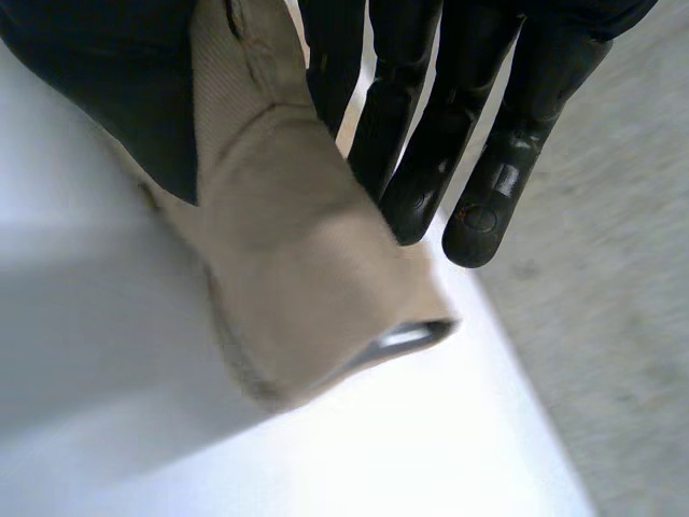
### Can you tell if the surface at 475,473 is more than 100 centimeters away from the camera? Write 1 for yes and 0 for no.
0

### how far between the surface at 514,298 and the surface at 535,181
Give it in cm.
approx. 16.9 centimeters

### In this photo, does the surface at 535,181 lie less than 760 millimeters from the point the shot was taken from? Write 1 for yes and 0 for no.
1

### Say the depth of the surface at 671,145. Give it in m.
approx. 0.511 meters

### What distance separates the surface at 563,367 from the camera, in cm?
approx. 58.5 centimeters

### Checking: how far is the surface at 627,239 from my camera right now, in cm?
approx. 54.0 centimeters

